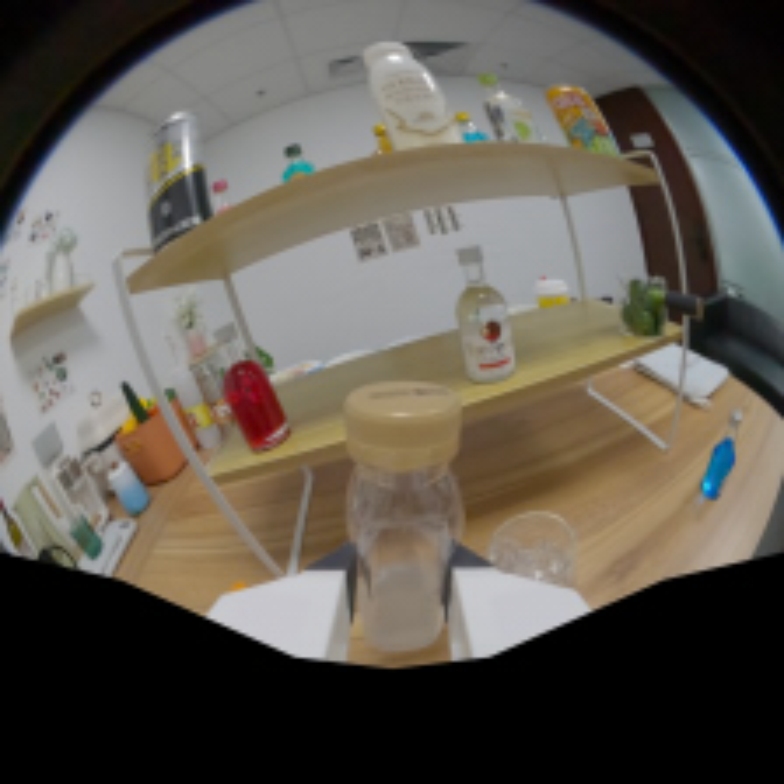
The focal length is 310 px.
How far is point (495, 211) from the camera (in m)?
1.755
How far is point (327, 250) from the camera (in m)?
1.791
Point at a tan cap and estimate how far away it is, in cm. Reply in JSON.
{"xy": [393, 425], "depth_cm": 7.7}
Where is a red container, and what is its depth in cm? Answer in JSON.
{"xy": [250, 393], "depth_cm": 20.4}
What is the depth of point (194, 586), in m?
0.272
